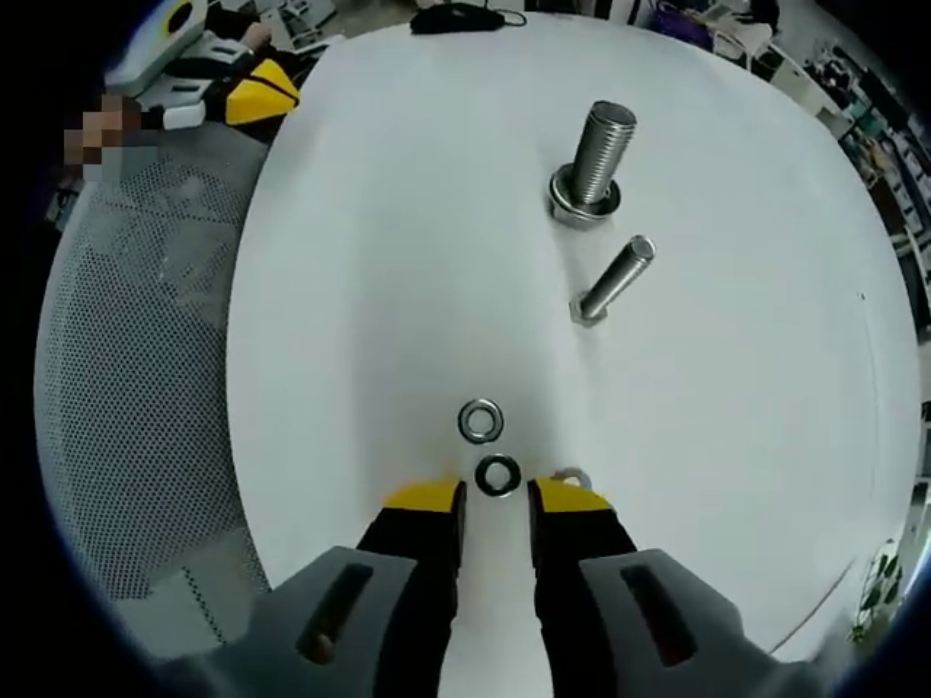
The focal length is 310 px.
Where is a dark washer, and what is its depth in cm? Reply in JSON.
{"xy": [496, 474], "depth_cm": 12.3}
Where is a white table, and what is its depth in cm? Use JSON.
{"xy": [365, 218], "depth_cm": 15.2}
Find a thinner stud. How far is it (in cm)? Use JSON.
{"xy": [613, 281], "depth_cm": 9.7}
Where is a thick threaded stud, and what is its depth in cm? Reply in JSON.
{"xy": [598, 157], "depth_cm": 10.1}
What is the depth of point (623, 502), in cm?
11.7
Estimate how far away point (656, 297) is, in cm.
13.6
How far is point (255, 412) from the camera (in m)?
0.133
